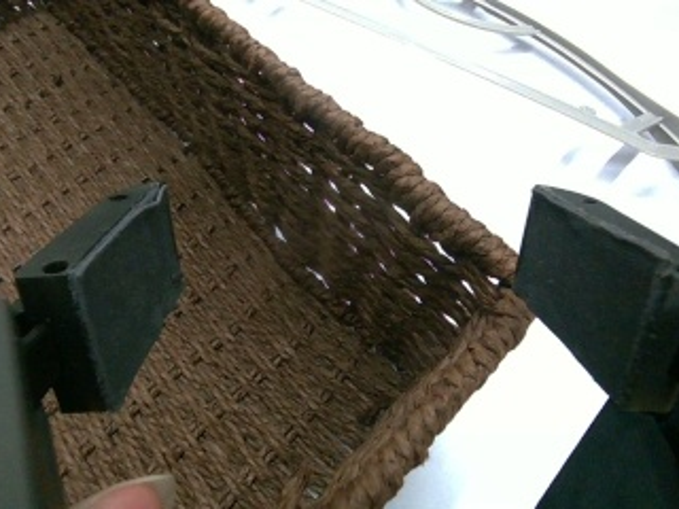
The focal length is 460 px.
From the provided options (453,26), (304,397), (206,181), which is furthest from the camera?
(453,26)

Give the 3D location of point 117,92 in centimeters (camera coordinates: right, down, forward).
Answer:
(-14.2, -10.3, 28.7)

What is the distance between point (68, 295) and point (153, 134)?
232mm

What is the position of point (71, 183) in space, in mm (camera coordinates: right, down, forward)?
(-151, -40, 253)

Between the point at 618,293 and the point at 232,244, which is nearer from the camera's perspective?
the point at 618,293

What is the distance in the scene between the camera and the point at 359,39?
33.3cm

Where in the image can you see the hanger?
(637,126)

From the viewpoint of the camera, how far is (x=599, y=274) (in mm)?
78

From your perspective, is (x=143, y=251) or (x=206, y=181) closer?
(x=143, y=251)

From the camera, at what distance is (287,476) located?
193 mm

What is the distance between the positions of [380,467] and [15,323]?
70mm

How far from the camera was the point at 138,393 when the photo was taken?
20.2 centimetres

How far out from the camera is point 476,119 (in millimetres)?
305

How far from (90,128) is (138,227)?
0.752 ft

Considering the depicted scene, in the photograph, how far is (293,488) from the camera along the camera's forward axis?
0.621ft

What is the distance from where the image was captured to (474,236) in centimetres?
11.9

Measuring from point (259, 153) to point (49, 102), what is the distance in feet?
0.59

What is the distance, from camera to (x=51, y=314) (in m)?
0.07
